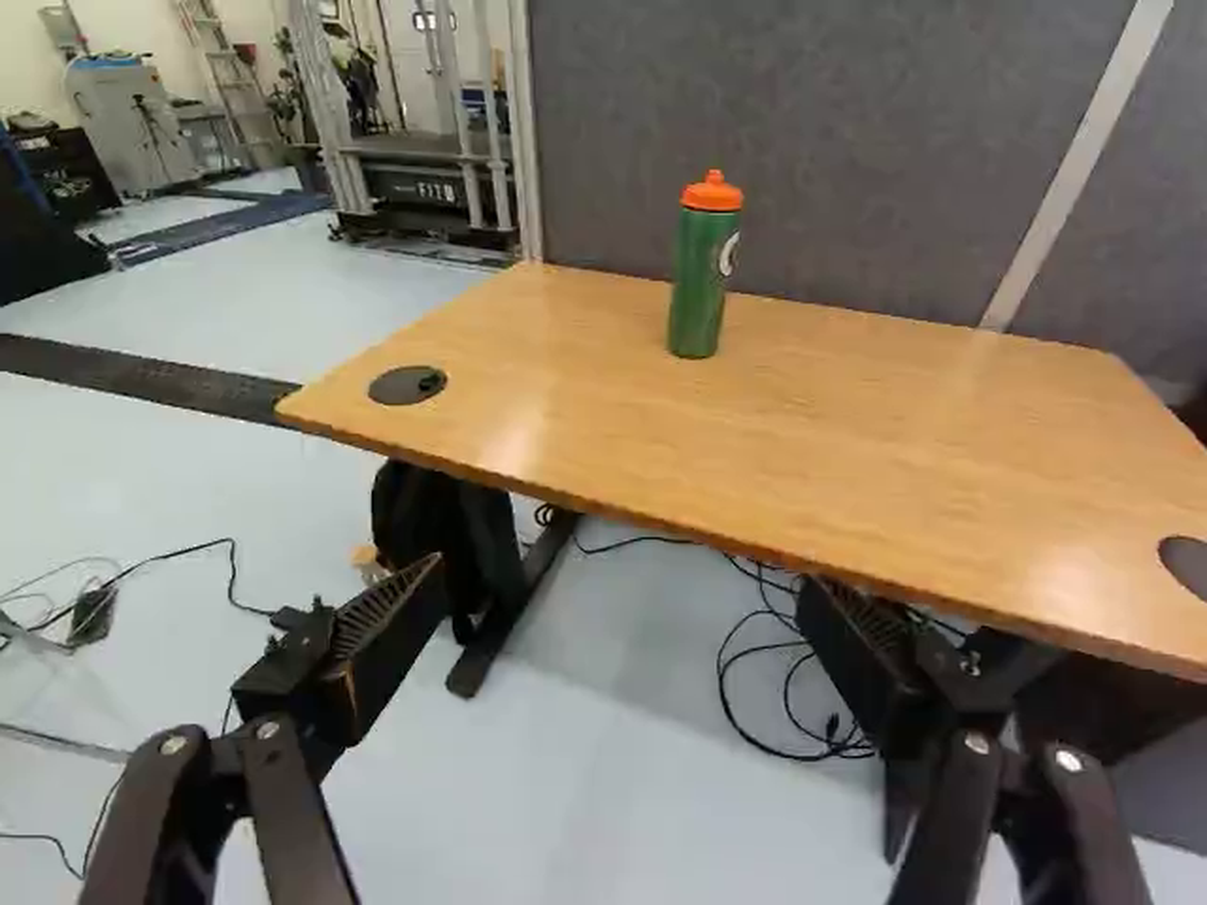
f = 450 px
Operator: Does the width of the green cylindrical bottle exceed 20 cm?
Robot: Nope.
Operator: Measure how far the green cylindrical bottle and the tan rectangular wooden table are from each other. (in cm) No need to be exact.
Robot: 26 cm.
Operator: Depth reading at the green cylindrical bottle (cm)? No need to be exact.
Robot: 56 cm.
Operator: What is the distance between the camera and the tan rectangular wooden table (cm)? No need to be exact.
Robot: 51 cm.
